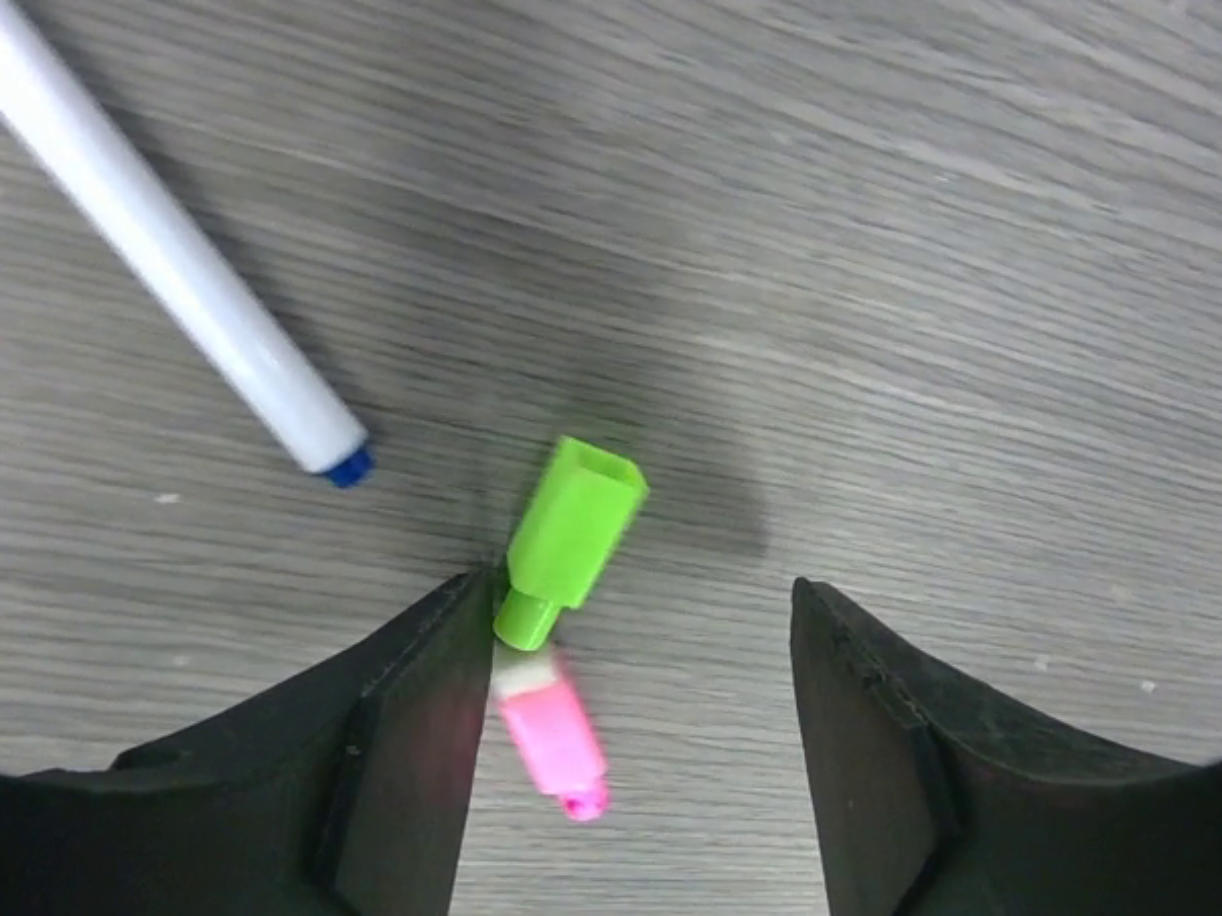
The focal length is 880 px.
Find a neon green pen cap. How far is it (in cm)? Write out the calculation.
Location: (590, 495)
Edge pixels: (518, 527), (601, 568)
Span in the image = √((601 − 518)² + (568 − 527)²) = 93 px
Real span ≈ 1.5 cm
Depth = focal length × real span / span in the image = 880 × 1.5 / 93 = 14.2 cm
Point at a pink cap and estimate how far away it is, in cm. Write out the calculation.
Location: (548, 724)
Edge pixels: (528, 768), (594, 737)
Span in the image = √((594 − 528)² + (768 − 737)²) = 73 px
Real span ≈ 1.3 cm
Depth = focal length × real span / span in the image = 880 × 1.3 / 73 = 15.7 cm
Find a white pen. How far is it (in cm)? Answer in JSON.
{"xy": [41, 112], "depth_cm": 10.2}
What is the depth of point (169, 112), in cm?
10.8
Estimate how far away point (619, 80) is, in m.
0.12
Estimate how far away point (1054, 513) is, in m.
0.17
